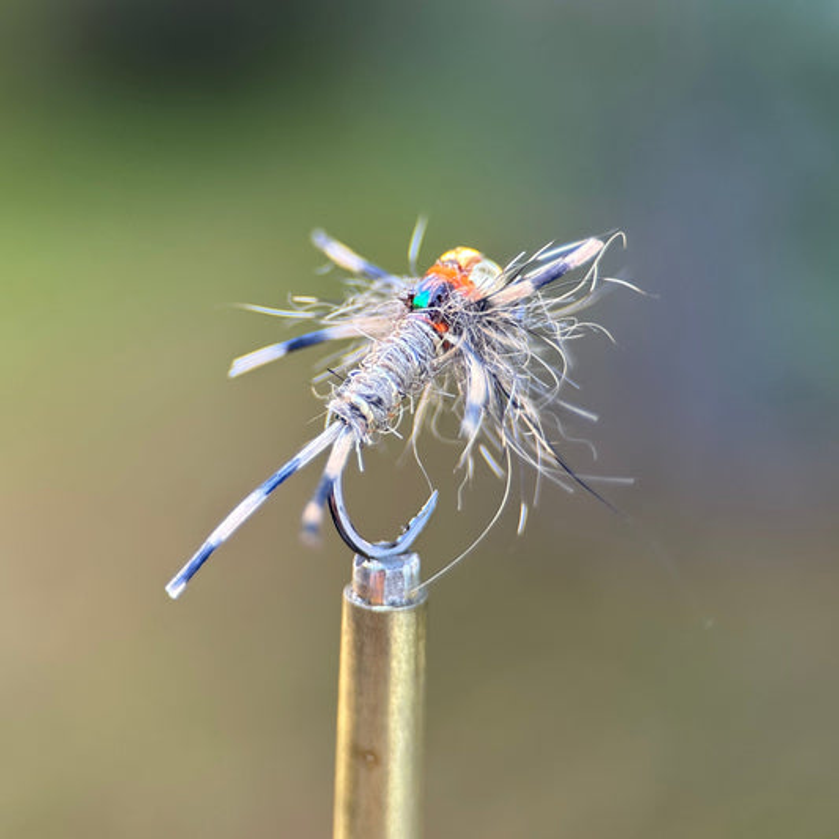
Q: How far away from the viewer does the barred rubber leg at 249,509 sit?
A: 5.2 cm.
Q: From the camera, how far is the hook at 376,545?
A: 5.6 cm.
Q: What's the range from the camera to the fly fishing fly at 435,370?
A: 6.4 cm.
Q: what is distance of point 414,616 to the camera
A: 5.5 cm.
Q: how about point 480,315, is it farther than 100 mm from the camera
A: No.
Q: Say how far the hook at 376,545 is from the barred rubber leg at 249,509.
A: 0.7 cm.
